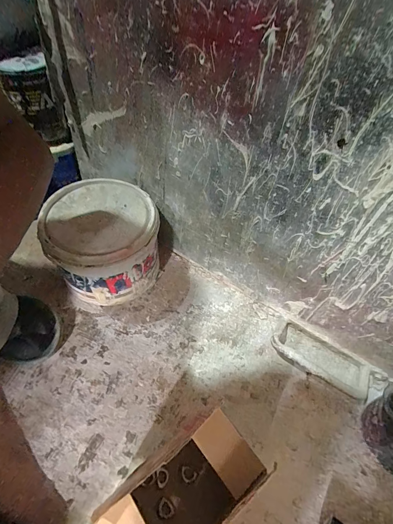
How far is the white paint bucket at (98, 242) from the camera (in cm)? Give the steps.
Opposite edges: (99, 178), (100, 306)
Actual span ≈ 21.7 cm
Span in pixels = √((100 - 99)² + (306 - 178)²) = 128 px
Focal length ≈ 300 px
Depth = focal length × actual span / span in pixels = 300 × 21.7 / 128 = 50.9 cm
